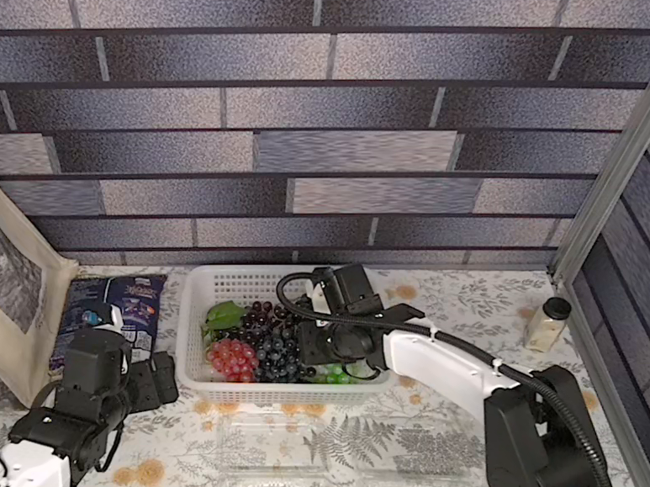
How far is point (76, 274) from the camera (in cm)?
122.7
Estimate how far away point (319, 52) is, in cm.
94.6
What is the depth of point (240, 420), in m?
1.017
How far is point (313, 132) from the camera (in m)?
1.050
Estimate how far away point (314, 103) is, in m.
1.013
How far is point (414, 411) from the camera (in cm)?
103.0
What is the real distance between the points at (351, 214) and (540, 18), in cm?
43.3
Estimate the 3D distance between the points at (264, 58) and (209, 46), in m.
0.087
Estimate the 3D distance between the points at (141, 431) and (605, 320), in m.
0.883
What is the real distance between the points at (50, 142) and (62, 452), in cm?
66.4
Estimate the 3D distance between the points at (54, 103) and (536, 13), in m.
0.754
